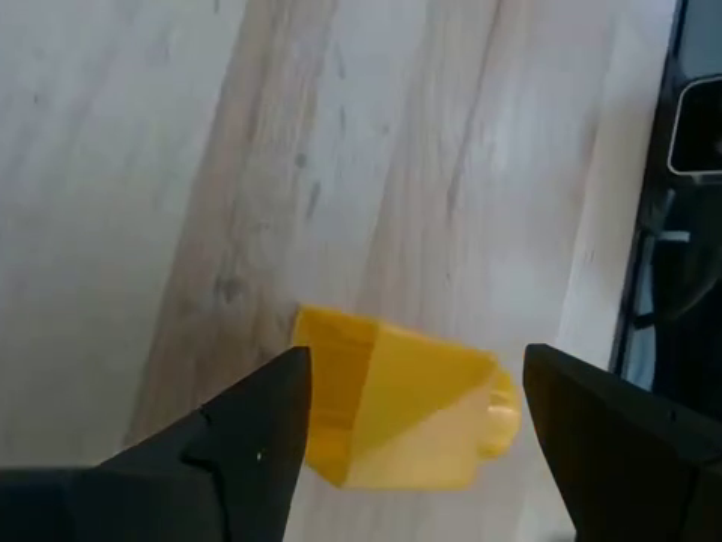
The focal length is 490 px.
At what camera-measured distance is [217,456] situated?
60 millimetres

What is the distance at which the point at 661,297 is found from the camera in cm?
21.8

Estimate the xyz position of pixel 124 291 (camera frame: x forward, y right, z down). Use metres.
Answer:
(0.091, -0.044, 0.004)

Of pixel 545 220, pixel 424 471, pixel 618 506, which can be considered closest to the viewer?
pixel 618 506

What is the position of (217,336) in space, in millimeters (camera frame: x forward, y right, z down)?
(102, -30, 14)

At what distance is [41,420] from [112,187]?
0.140ft

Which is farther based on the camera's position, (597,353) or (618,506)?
(597,353)

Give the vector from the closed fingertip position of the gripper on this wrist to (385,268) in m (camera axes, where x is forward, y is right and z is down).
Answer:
(0.019, -0.005, -0.021)

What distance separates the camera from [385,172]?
0.126 meters

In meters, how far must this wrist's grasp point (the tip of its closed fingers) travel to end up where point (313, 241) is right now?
0.036

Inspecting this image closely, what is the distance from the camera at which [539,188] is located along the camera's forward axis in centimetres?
16.7

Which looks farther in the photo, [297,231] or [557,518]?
[557,518]

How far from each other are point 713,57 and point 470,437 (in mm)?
265

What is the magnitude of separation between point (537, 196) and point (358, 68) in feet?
0.266

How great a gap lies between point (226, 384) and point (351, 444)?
1.25 inches

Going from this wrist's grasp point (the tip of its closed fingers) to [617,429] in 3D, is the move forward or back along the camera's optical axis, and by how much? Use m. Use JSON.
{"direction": "back", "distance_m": 0.038}

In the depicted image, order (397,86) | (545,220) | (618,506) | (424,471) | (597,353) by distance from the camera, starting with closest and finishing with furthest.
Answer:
(618,506) < (424,471) < (397,86) < (545,220) < (597,353)

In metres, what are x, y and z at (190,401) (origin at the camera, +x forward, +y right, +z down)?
(0.099, -0.035, 0.027)

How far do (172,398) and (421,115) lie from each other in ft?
0.308

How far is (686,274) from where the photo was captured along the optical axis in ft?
0.676

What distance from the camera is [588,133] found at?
184mm

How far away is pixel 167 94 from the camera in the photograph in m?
0.094

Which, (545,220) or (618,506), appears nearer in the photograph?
(618,506)

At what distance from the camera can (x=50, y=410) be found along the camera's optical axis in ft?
0.279

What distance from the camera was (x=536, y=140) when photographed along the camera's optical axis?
0.164 meters

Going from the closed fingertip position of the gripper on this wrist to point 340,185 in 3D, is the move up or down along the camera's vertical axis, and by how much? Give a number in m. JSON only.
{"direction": "up", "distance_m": 0.041}
